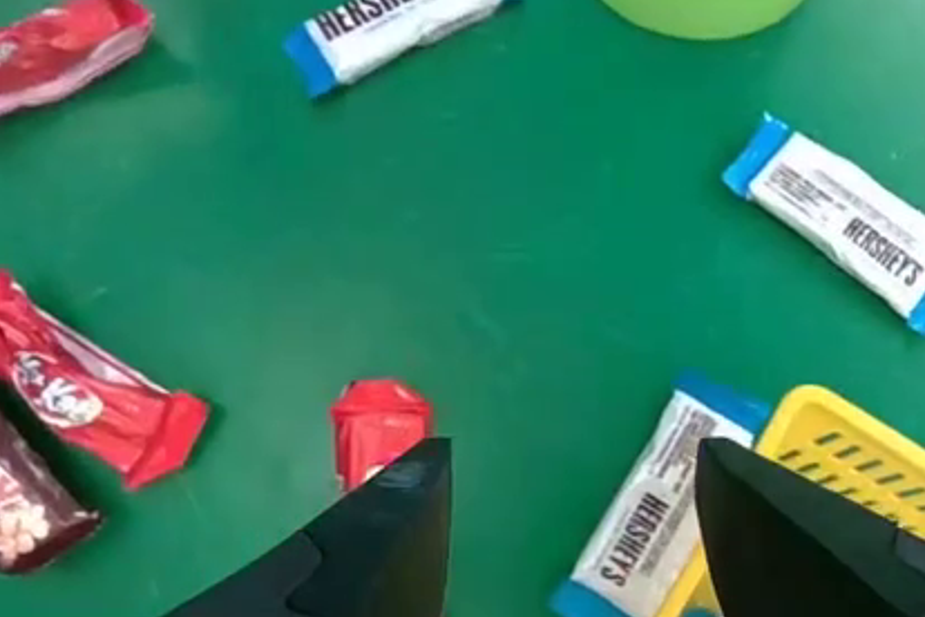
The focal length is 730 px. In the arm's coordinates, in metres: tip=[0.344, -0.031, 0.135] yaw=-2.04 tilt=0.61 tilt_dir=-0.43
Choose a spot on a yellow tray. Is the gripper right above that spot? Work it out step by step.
Yellow tray: at (912, 483)
Where the gripper would land: (567, 513)
Error right in the image ~ 0.095 m
Error up in the image ~ 0.005 m
Image right, in the arm's axes = (cos(yaw), sin(yaw)) = (cos(-2.04), sin(-2.04)) = (-0.452, -0.892)
Image up, in the arm's axes = (-sin(yaw), cos(yaw)) = (0.892, -0.452)
Move = error right * image right + error up * image up = 0.095 * (-0.452, -0.892) + 0.005 * (0.892, -0.452) = (-0.038, -0.087) m
New position = tip + move = (0.344, -0.031) + (-0.038, -0.087) = (0.306, -0.118) m
Distance to move = sqrt((-0.038)**2 + (-0.087)**2) = 0.095 m
Lined up (within 0.02 m)? 0.095 >= 0.02, so no
